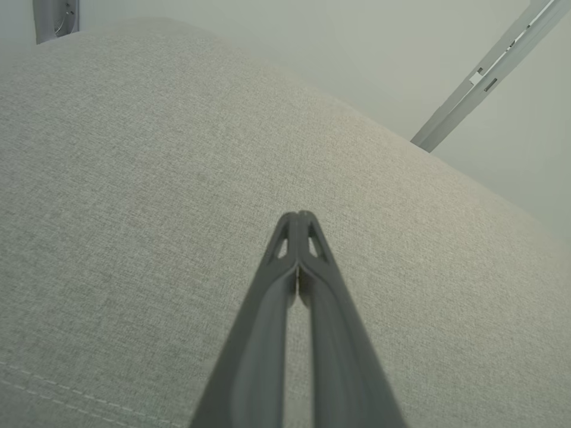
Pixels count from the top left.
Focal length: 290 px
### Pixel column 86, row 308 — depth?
~15.4 cm.

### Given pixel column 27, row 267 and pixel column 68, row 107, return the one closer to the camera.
Pixel column 27, row 267.

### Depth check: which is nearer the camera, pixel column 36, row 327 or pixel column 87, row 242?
Pixel column 36, row 327.

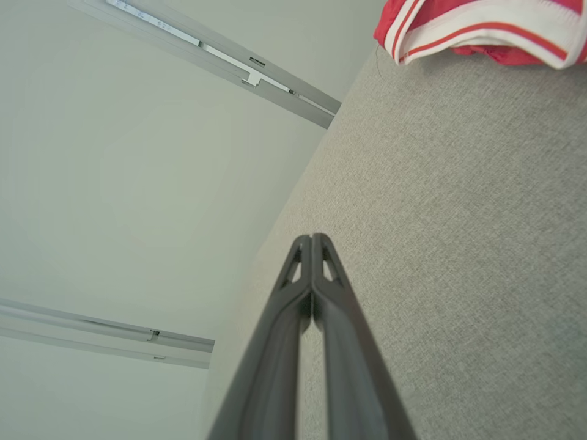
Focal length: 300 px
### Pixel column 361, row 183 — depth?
~28.8 cm.

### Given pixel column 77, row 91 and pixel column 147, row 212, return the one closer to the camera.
Pixel column 77, row 91.

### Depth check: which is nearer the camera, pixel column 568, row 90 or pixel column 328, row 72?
Pixel column 568, row 90.

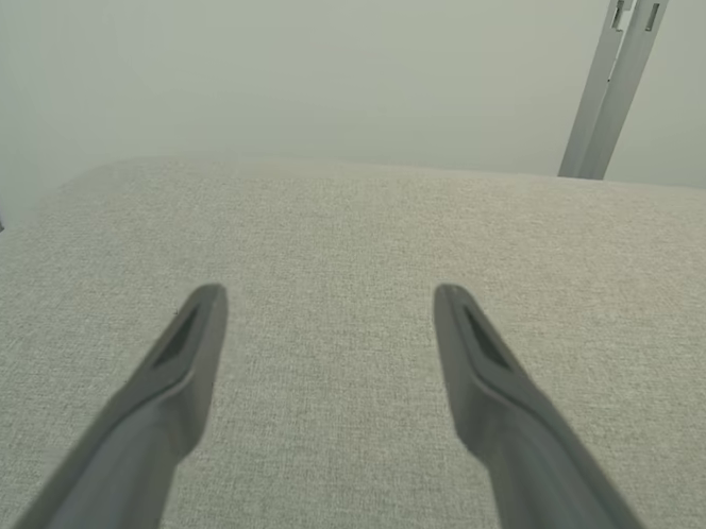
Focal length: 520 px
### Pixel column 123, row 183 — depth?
~45.8 cm.

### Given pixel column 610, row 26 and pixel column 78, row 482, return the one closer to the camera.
Pixel column 78, row 482.

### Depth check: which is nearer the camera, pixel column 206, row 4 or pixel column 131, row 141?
Pixel column 206, row 4.

